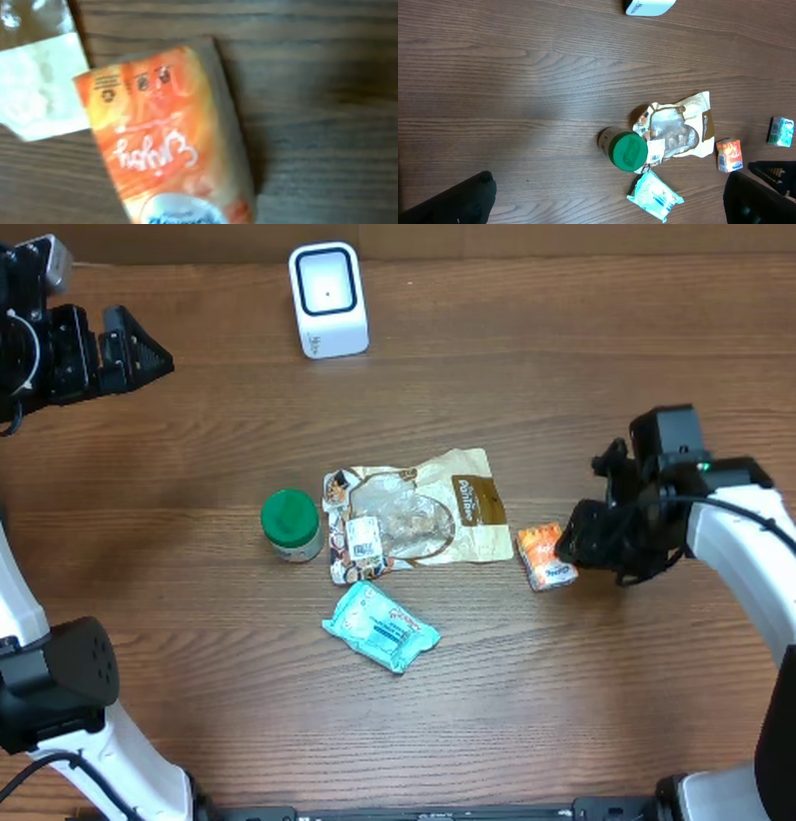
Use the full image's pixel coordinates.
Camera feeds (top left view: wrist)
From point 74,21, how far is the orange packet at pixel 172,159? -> Straight-line distance, point 74,21 to the orange packet at pixel 172,159: 8.0 centimetres.
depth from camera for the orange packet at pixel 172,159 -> Relative to the camera, the orange packet at pixel 172,159 sits at a depth of 11.5 centimetres.
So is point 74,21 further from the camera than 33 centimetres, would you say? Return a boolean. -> False
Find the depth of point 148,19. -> The camera sees point 148,19 at a depth of 13.9 centimetres.
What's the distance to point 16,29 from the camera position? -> The distance between the lens and point 16,29 is 14.5 centimetres.
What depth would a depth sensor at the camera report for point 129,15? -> The distance between the lens and point 129,15 is 14.1 centimetres.
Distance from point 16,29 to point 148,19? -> The segment joining point 148,19 and point 16,29 has a length of 5.7 centimetres.
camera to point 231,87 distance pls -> The estimated depth of point 231,87 from the camera is 13.5 centimetres.
